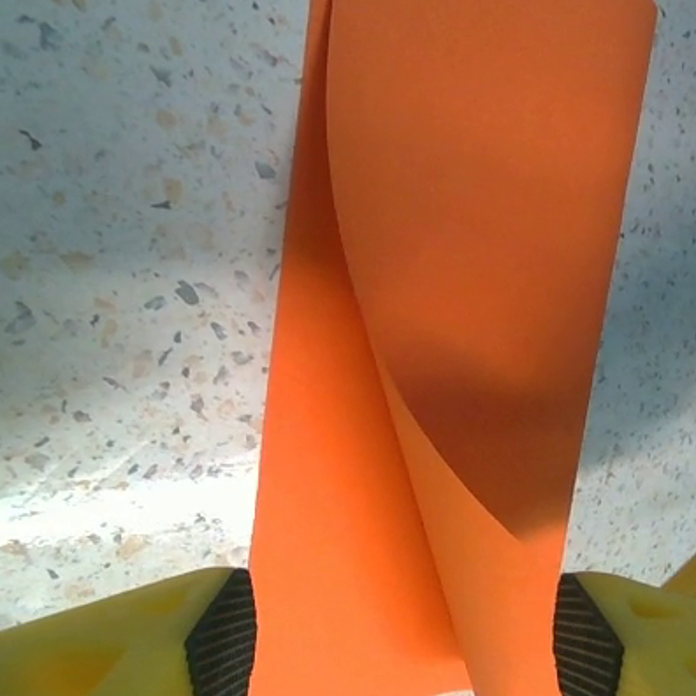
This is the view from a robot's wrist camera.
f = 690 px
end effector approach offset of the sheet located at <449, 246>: 0.080 metres
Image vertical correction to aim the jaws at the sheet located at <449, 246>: Up
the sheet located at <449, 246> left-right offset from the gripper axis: Right 0.009 metres
